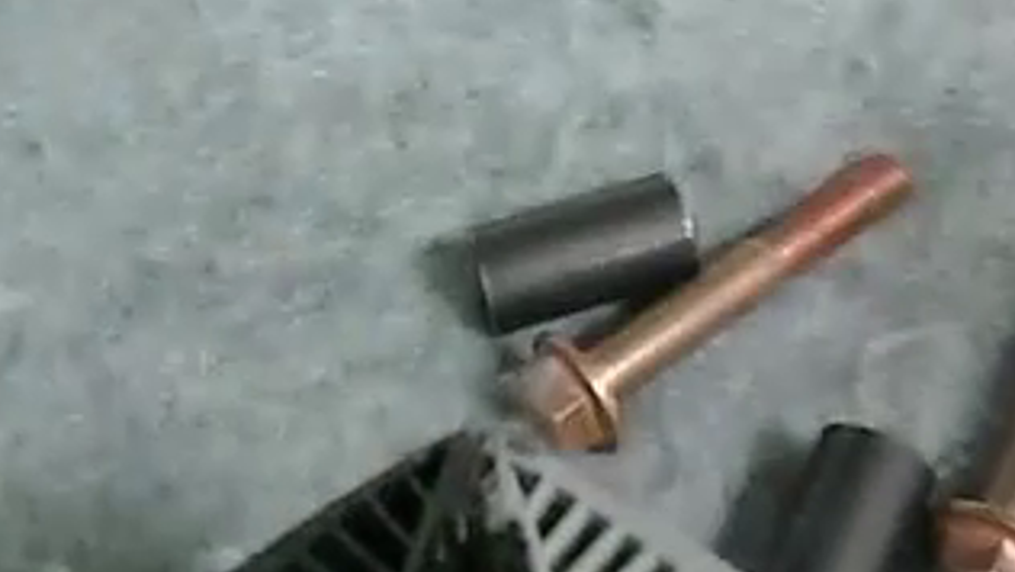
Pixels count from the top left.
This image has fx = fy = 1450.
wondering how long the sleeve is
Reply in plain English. 3.4 cm, roughly.
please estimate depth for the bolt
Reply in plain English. Maybe 21.6 cm.
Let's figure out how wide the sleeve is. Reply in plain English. Something like 1.7 cm.
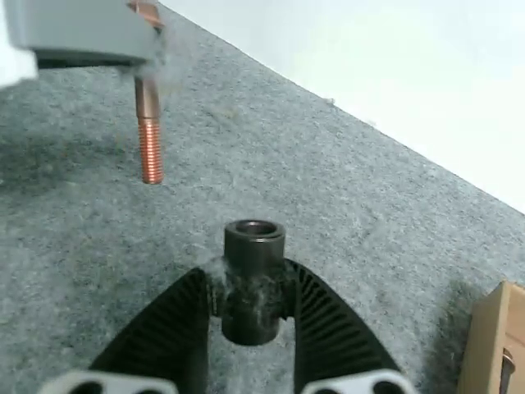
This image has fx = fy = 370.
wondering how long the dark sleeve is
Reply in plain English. 3.8 cm, roughly.
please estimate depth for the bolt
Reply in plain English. Maybe 16.3 cm.
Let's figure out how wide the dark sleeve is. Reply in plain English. Something like 2.6 cm.
